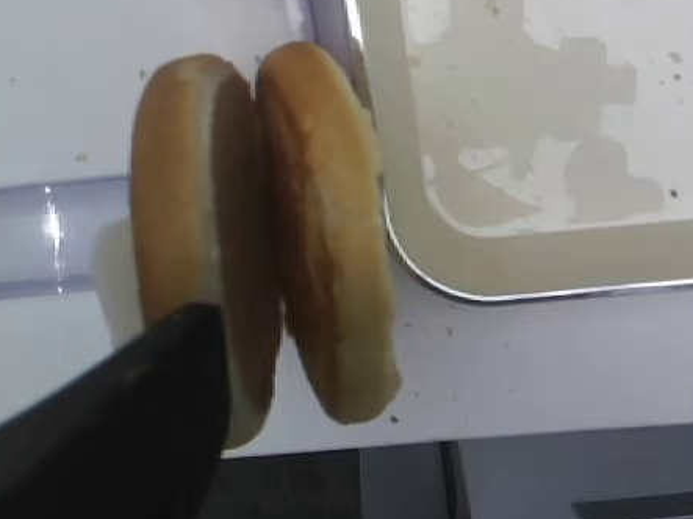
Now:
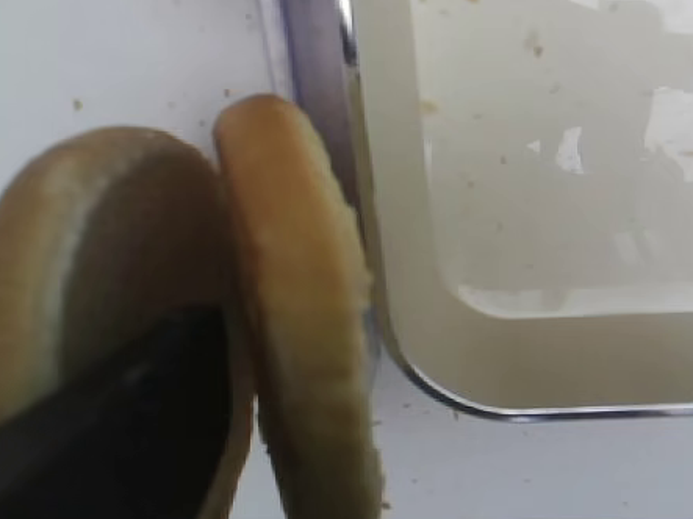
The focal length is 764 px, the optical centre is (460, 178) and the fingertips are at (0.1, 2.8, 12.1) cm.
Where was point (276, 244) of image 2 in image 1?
[316, 128]
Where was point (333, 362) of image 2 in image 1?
[362, 204]
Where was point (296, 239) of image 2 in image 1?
[331, 125]
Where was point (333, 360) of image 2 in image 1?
[362, 202]
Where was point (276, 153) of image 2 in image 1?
[312, 73]
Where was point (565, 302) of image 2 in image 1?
[527, 222]
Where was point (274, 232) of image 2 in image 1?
[315, 120]
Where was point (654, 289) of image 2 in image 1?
[600, 207]
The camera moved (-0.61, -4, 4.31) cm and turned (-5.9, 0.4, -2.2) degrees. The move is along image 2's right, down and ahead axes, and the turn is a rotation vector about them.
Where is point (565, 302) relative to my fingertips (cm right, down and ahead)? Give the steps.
Match in image 1: (527, 222)
Lens distortion: small
Corrected for the turn = (527, 222) rotated by (5.9, -0.4, 2.2) degrees = (521, 146)
Shift in y = 146 - 302 = -156 px
Pixels from centre = 146 - 178 = -32 px
Depth = (focal length × move down - pixels from centre × move ahead) / shift = (764 × (-4) - (-32) × 4.31) / (-156) = (-3056 - (-137.92)) / (-156) = -2918.08 / (-156) = 18.7 cm
Right of the camera = (x - centre x) × depth / focal length = (565 - 460) × 18.7 / 764 = 2.6 cm
Down from the camera = (y - centre y) × depth / focal length = (302 - 178) × 18.7 / 764 = 3.0 cm
Offset = (right, down, depth) - fingertips = (2.6, 3.0, 18.7) - (0.1, 2.8, 12.1) = (2.5, 0.2, 6.6) cm
Would the fingertips close on that exact spot? no
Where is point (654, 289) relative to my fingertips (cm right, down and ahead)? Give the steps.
Match in image 1: (600, 207)
Lens distortion: small
Corrected for the turn = (600, 207) rotated by (5.9, -0.4, 2.2) degrees = (595, 134)
Shift in y = 134 - 289 = -155 px
Pixels from centre = 134 - 178 = -44 px
Depth = (focal length × move down - pixels from centre × move ahead) / shift = (764 × (-4) - (-44) × 4.31) / (-155) = (-3056 - (-189.64)) / (-155) = -2866.36 / (-155) = 18.5 cm
Right of the camera = (x - centre x) × depth / focal length = (654 - 460) × 18.5 / 764 = 4.7 cm
Down from the camera = (y - centre y) × depth / focal length = (289 - 178) × 18.5 / 764 = 2.7 cm
Offset = (right, down, depth) - fingertips = (4.7, 2.7, 18.5) - (0.1, 2.8, 12.1) = (4.6, -0.1, 6.4) cm
Would the fingertips close on that exact spot? no
